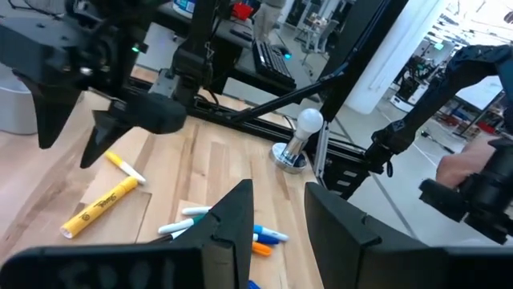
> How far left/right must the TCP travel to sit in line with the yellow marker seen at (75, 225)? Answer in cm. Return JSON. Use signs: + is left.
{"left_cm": 23.3}
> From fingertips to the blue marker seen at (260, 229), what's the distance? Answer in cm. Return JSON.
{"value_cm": 34.3}
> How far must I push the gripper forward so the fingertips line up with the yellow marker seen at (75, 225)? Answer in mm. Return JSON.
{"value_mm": 164}
